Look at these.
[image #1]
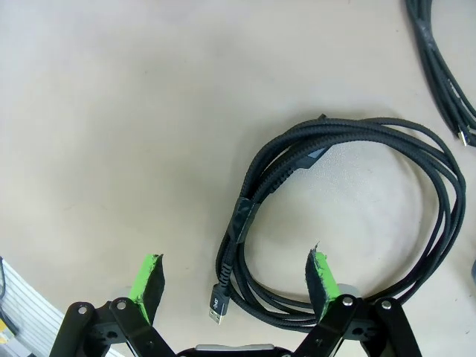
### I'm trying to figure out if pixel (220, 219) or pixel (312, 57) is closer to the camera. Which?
pixel (312, 57)

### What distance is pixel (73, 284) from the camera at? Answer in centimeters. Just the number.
20.6

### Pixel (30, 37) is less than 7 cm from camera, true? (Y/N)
N

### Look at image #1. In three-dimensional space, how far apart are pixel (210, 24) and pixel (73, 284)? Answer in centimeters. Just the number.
24.1

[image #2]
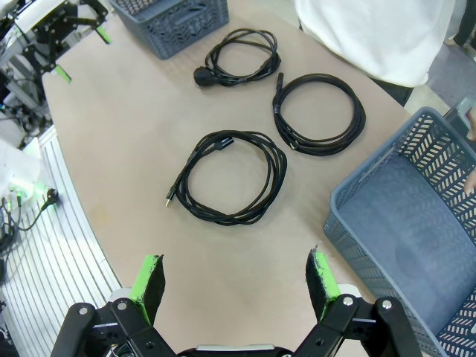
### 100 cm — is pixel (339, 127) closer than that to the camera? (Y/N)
Y

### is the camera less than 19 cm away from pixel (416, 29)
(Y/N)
N

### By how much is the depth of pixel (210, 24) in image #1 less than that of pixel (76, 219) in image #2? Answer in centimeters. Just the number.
47.7

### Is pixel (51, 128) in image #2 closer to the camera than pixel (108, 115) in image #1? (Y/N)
N

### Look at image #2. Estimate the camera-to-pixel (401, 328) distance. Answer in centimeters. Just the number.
7.2

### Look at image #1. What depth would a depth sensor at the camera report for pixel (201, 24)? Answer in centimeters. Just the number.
14.2

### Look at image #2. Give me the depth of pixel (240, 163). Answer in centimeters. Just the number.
44.4

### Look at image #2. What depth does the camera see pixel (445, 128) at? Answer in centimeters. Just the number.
28.5

